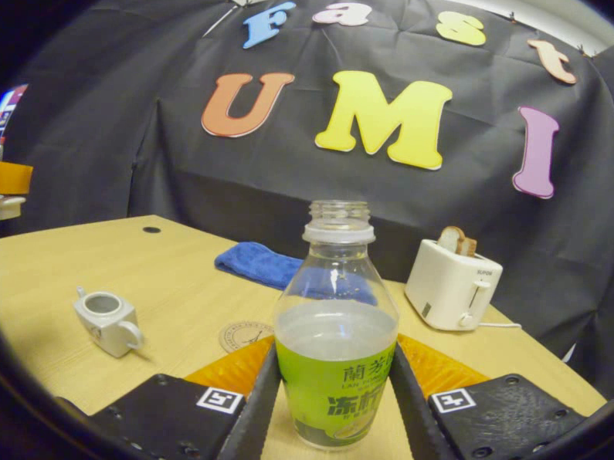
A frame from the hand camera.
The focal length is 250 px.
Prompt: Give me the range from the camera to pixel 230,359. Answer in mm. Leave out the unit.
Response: 104

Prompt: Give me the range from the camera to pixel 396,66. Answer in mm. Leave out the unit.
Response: 592

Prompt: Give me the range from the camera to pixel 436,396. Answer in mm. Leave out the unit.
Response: 59

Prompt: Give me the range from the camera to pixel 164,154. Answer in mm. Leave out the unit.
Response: 821

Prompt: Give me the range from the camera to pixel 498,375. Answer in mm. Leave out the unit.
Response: 220

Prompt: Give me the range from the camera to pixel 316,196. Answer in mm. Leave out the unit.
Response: 668

